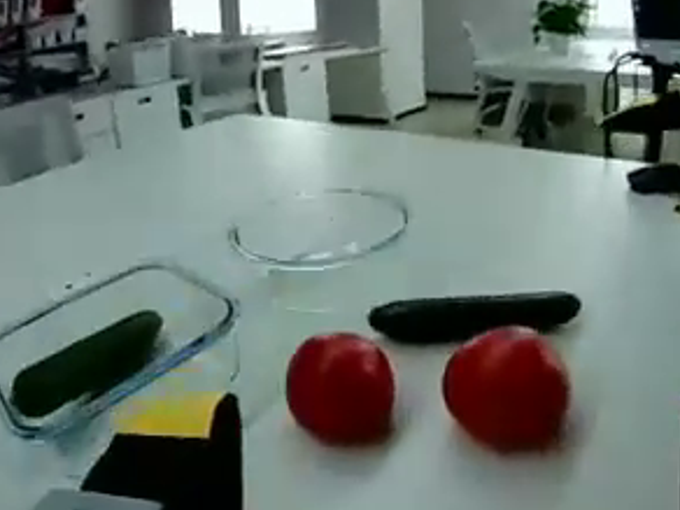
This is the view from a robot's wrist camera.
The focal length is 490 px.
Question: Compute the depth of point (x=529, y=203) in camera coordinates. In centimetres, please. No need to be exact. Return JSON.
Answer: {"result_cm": 59}

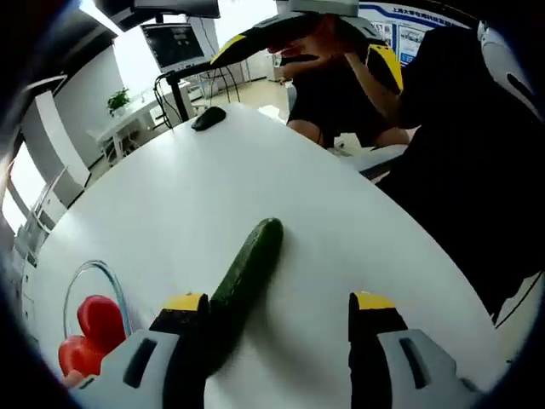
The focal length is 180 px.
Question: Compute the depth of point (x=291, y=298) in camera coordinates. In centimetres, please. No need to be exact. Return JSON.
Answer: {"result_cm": 14}

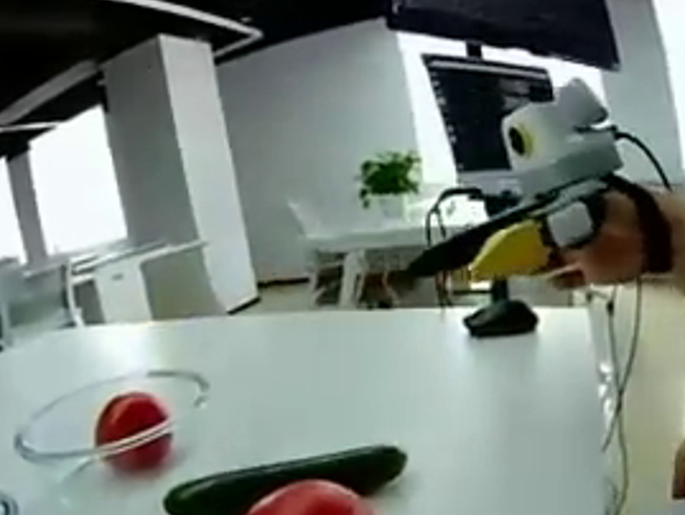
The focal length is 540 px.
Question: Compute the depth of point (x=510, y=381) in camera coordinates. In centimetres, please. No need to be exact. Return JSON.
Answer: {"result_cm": 50}

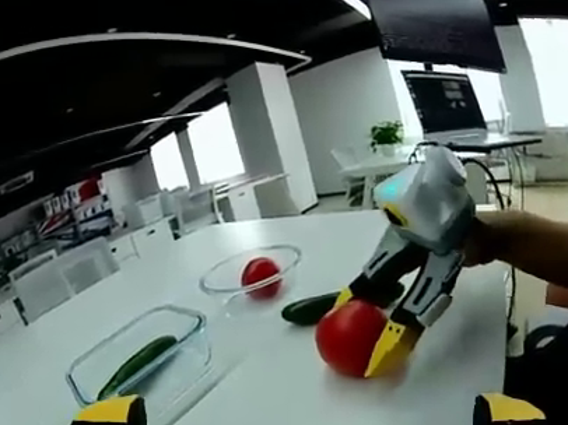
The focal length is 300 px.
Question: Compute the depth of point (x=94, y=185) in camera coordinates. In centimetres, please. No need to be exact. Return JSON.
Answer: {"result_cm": 554}

